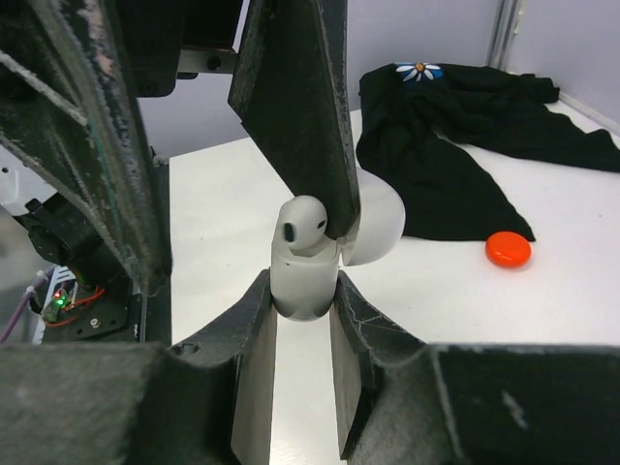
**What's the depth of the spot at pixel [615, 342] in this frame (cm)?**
36.6 centimeters

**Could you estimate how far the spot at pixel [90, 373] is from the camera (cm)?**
3.3 centimeters

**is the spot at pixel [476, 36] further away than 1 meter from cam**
No

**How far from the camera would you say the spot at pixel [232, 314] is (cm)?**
9.8 centimeters

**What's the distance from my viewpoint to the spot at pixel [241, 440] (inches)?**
2.8 inches

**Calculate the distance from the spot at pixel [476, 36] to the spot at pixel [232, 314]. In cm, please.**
83.9 centimeters

